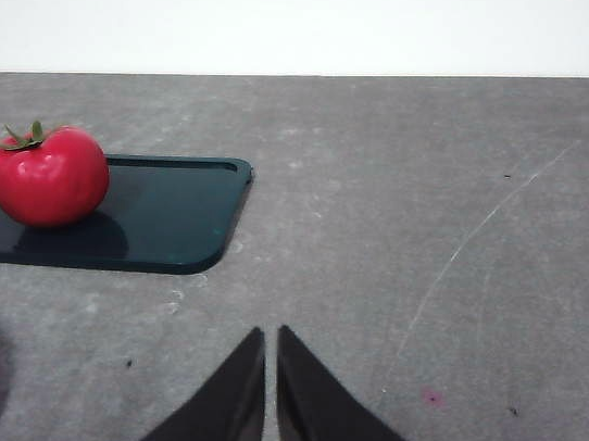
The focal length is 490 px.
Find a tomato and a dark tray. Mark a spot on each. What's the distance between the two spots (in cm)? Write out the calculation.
Tomato: at (48, 178), depth: about 34.1 cm
Dark tray: at (166, 215), depth: about 38.9 cm
Offset in the image plane: about 7.6 cm
Depth offset = 38.9 - 34.1 = 4.8 cm
Distance = sqrt(offset in the image plane^2 + depth offset^2) = sqrt(7.6^2 + 4.8^2) = 9.0 cm
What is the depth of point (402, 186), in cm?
42.4
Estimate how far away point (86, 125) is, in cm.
56.4
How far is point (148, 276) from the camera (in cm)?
33.2
